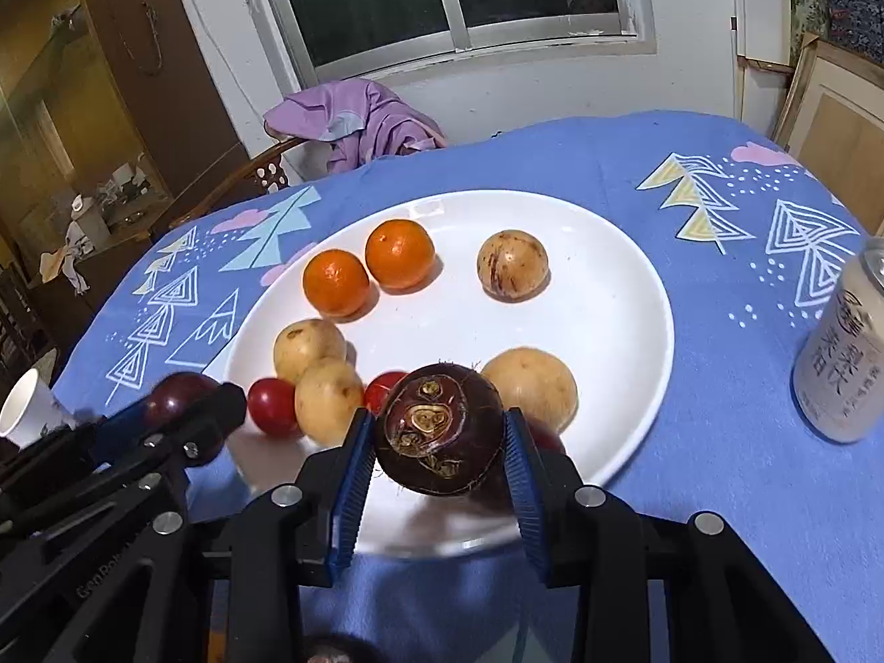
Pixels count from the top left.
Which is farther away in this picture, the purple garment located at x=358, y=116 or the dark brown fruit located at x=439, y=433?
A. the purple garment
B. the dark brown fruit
A

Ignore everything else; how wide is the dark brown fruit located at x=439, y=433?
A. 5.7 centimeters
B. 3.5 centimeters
B

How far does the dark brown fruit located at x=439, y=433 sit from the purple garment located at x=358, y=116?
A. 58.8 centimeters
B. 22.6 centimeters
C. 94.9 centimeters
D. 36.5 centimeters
C

